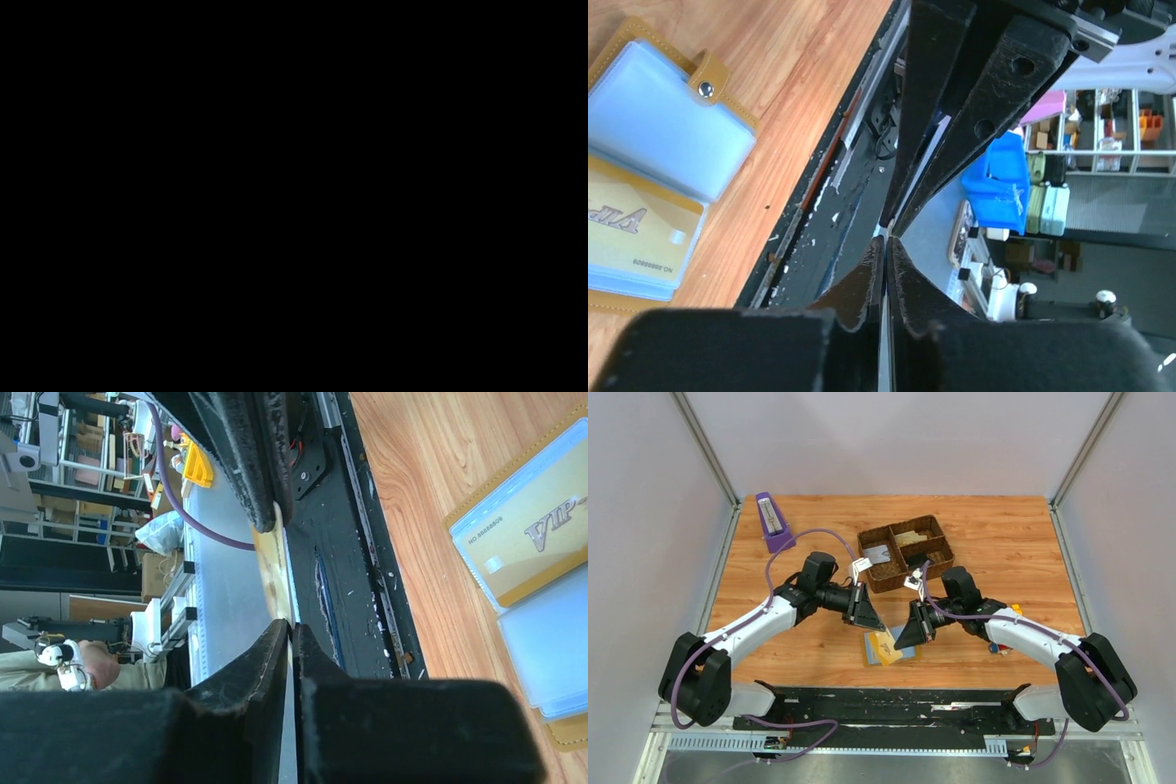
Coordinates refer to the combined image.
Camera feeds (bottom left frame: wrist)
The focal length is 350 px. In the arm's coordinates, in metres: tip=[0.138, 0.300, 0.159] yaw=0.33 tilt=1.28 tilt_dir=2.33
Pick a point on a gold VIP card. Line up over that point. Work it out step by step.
Gold VIP card: at (546, 526)
Where the gripper would land: (479, 634)
Gap right in the image ≈ 0.052 m
Gap up in the image ≈ 0.056 m
Image right, in the arm's axes = (cos(yaw), sin(yaw)) = (cos(0.33), sin(0.33)) = (0.946, 0.324)
Image up, in the arm's axes = (-sin(yaw), cos(yaw)) = (-0.324, 0.946)
Move = gap right × image right + gap up × image up = 0.052 × (0.946, 0.324) + 0.056 × (-0.324, 0.946) = (0.031, 0.070) m
New position = tip + move = (0.138, 0.300) + (0.031, 0.070) = (0.169, 0.370) m
Length of the move = √(0.031² + 0.070²) = 0.077 m
Lined up before the move (within 0.02 m)? 0.077 ≥ 0.02, so no
